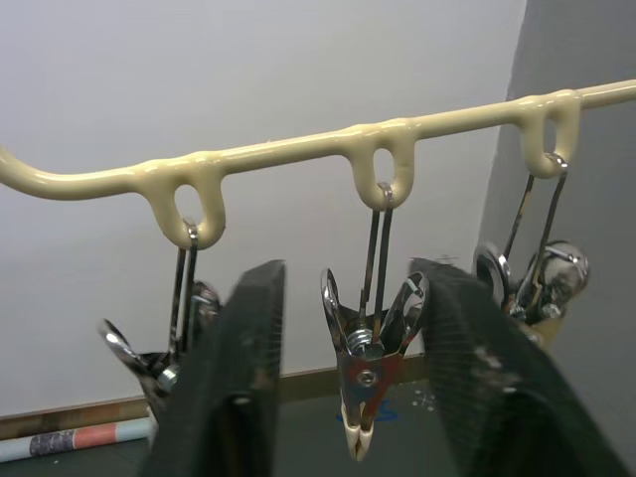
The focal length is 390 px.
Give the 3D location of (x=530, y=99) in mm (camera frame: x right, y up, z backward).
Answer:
(66, 41, -117)

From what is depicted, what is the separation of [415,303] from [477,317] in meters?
0.018

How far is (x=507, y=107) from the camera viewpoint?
4.60 inches

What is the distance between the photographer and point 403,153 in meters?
0.108

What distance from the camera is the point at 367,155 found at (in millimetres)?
103

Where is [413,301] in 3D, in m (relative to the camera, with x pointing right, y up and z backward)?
(0.023, -0.015, -0.088)

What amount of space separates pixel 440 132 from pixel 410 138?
0.012 m

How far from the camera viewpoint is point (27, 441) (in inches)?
34.77

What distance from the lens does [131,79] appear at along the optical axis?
2.267 ft

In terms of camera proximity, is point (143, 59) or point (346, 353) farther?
point (143, 59)

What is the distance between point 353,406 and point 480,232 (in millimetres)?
958

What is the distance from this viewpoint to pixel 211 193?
4.03 inches

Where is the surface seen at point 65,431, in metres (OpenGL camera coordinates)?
(-0.575, -0.458, -0.901)

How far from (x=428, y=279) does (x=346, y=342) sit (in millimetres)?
28

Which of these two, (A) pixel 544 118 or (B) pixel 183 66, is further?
(B) pixel 183 66

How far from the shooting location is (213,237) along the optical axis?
4.59 inches

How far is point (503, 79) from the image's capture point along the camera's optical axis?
0.825 m

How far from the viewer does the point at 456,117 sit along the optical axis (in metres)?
0.113

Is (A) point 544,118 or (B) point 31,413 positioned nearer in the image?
(A) point 544,118

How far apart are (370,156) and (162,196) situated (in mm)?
55
